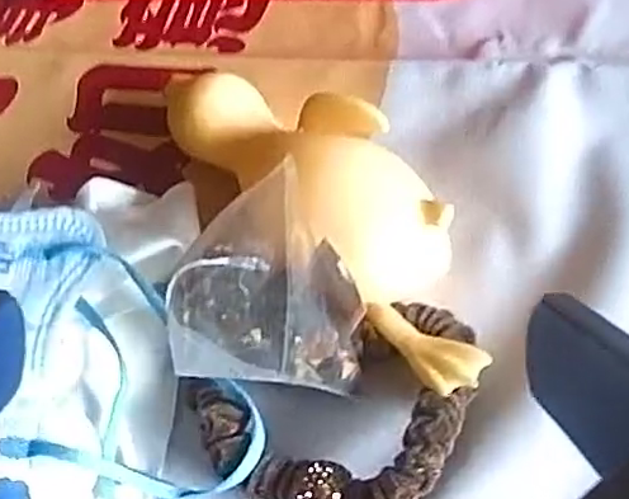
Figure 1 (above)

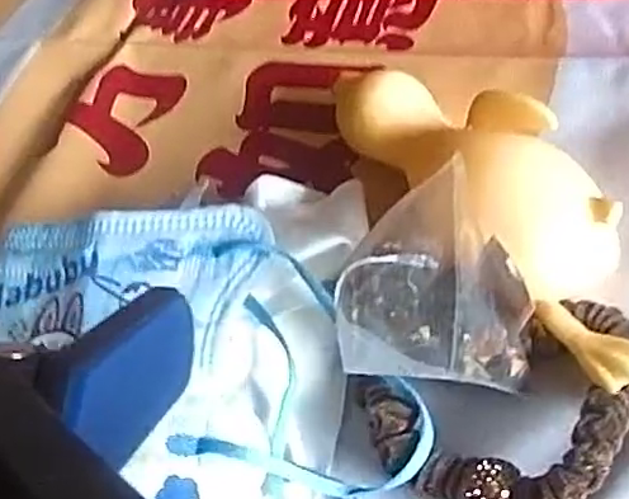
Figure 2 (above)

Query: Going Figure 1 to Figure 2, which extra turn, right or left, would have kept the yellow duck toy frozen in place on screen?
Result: right
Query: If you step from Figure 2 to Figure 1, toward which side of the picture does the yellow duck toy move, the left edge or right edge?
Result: left edge
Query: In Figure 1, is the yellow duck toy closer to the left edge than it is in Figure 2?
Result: yes
